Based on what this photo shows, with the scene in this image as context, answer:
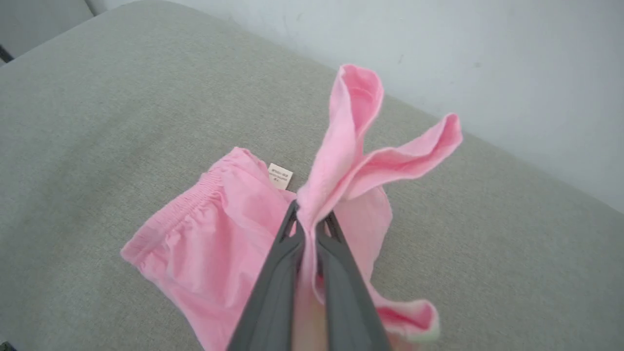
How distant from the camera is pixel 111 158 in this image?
0.25 meters

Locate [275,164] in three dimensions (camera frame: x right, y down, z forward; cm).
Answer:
(-3.9, -1.2, 26.1)

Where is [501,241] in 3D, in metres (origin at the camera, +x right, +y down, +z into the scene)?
(0.212, 0.073, 0.261)

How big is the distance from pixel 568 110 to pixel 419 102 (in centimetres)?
24.5

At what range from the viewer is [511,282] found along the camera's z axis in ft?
0.78

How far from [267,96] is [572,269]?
42.2 cm

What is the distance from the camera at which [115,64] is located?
0.32 meters

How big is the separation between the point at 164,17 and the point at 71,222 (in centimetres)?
37.7

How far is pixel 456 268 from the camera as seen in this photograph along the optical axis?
23.4cm

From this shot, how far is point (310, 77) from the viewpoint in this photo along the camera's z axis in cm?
36.4

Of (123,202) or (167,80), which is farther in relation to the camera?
(167,80)

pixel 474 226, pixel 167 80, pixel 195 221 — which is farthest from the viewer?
pixel 167 80

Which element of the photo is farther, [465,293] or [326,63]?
[326,63]

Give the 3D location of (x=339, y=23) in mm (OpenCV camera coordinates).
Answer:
(57, -305, 477)

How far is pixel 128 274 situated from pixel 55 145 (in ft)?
0.57

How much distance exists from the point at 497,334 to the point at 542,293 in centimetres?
7.9

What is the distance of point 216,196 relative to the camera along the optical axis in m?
0.19

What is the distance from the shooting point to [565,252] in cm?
27.0

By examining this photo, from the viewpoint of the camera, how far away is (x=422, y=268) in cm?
22.8

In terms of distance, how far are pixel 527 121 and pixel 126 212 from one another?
0.63 meters

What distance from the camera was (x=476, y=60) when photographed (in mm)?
404

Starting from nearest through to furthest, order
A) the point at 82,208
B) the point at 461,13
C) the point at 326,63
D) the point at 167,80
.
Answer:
the point at 82,208 < the point at 167,80 < the point at 461,13 < the point at 326,63
